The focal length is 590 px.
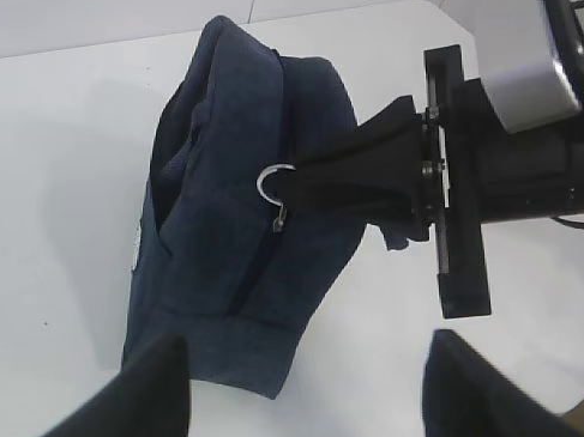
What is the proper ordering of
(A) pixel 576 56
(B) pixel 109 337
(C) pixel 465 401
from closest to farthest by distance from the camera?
(C) pixel 465 401 < (A) pixel 576 56 < (B) pixel 109 337

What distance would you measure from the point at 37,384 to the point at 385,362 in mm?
277

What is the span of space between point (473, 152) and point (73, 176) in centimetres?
41.9

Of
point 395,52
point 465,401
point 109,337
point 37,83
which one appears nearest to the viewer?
point 465,401

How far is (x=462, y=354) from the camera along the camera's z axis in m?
0.11

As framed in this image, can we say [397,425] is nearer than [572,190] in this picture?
No

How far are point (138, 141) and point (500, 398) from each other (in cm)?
56.0

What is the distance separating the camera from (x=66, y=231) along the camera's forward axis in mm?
517

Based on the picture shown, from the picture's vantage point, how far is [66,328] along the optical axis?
0.46 m

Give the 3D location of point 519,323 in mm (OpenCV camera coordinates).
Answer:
(223, 103, 579)

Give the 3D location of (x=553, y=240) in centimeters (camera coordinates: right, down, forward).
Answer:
(29.7, 2.4, 67.1)

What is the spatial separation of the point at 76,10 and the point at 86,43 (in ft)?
0.15

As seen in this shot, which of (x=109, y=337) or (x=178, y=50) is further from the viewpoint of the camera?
(x=178, y=50)

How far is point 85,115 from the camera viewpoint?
612 millimetres

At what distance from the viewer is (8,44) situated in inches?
24.65

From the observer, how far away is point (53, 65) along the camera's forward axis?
0.65 meters

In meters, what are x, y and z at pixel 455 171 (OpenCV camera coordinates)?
(0.068, -0.020, 0.247)

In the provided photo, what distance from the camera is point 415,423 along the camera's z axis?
48.3 centimetres

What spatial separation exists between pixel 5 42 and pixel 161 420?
2.072ft

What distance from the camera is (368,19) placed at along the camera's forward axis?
0.89 metres

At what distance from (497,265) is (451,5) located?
0.60 meters

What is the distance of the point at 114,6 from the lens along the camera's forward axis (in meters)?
0.66

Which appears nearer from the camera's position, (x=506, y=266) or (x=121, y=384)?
(x=121, y=384)
